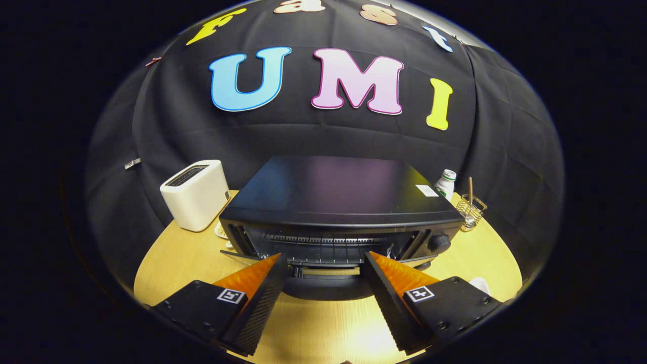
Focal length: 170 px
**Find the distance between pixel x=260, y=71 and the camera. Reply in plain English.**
It's roughly 415 mm from the lens.

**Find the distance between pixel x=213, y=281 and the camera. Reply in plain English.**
It's roughly 228 mm from the lens.

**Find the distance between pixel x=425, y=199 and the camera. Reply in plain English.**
It's roughly 216 mm from the lens.

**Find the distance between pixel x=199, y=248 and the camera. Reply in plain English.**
It's roughly 299 mm from the lens.

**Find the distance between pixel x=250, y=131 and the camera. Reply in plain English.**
It's roughly 548 mm from the lens.

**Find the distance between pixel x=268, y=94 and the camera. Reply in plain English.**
It's roughly 478 mm from the lens.

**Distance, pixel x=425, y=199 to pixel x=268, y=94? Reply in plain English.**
Just about 605 mm.

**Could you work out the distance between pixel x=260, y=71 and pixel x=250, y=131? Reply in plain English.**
They're about 283 mm apart.

